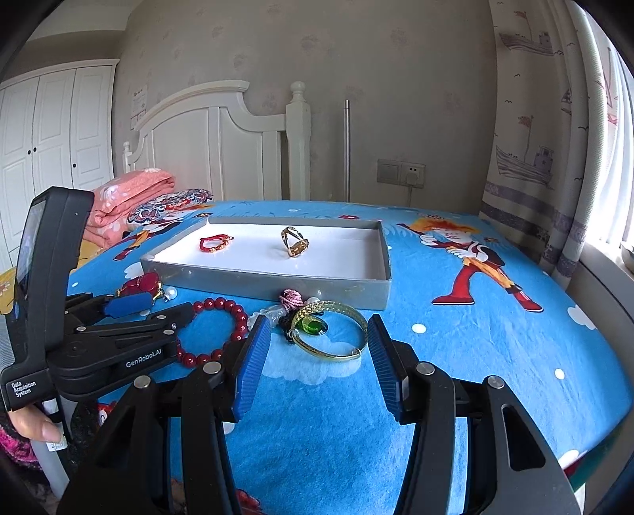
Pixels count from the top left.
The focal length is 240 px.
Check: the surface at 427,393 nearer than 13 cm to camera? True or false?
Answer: true
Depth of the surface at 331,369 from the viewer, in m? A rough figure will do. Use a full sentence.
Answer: Along the camera's viewing axis, the surface at 331,369 is 0.16 m out.
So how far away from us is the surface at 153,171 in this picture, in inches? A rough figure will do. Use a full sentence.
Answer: The camera sees the surface at 153,171 at a depth of 40 in.
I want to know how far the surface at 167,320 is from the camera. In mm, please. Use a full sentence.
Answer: The surface at 167,320 has a depth from the camera of 145 mm.
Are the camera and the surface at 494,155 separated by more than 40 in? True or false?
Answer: false
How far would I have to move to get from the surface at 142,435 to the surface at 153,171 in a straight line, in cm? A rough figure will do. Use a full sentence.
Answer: Measured point to point, the surface at 142,435 and the surface at 153,171 are 140 cm apart.
